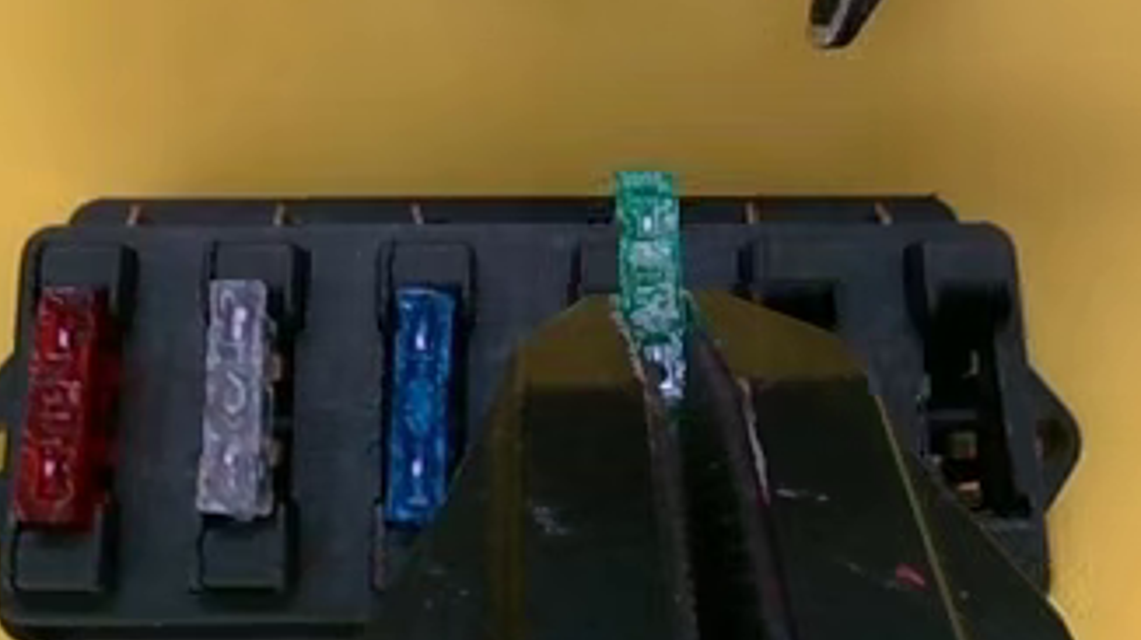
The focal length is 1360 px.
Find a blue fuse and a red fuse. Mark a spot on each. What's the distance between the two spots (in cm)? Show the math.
Blue fuse: pixel (418, 421), depth ~ 11.3 cm
Red fuse: pixel (61, 473), depth ~ 11.1 cm
Gap across the image ~ 2.9 cm
Depth gap = 11.3 - 11.1 = 0.2 cm
Straight-line distance = sqrt(gap across the image**2 + depth gap**2) = sqrt(2.9**2 + 0.2**2) = 2.9 cm
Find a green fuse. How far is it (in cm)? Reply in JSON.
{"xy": [652, 299], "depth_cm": 9.6}
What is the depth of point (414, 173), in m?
0.152
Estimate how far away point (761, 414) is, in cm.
7.5
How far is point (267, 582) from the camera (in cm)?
11.1
